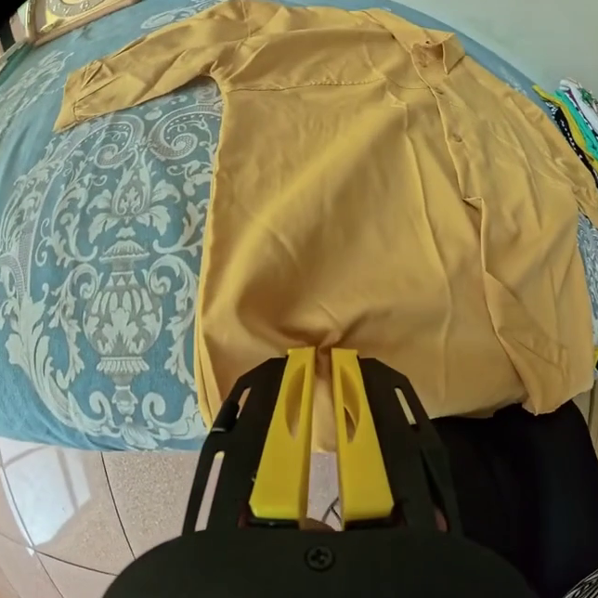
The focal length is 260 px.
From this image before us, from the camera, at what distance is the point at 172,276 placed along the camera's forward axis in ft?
0.648

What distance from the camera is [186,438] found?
0.582 ft

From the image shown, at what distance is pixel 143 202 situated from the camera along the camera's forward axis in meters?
0.210

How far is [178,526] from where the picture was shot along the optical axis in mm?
587

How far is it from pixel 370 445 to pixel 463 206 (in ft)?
0.911

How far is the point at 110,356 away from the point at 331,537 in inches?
8.12

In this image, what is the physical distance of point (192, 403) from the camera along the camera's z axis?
176mm

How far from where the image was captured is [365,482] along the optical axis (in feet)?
0.187

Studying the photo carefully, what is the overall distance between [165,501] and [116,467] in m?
0.199

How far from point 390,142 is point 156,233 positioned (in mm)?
237

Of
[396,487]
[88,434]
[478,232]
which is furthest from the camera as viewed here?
[478,232]

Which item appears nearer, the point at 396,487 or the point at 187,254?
the point at 396,487

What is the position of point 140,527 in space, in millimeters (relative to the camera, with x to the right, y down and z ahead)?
(-584, 738, 564)

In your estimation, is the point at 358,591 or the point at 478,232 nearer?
the point at 358,591

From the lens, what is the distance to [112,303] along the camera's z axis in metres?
0.185

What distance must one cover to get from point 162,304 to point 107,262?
0.227 ft

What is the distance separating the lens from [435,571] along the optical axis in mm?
28

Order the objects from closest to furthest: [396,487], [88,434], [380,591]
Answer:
[380,591] → [396,487] → [88,434]

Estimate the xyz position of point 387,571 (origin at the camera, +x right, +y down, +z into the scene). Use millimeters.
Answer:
(18, 54, 31)

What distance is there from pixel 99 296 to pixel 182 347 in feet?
0.293

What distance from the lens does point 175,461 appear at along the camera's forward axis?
0.640 meters

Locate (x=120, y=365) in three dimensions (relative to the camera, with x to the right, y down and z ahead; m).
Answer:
(-0.141, 0.044, 0.173)

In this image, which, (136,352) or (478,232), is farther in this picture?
(478,232)
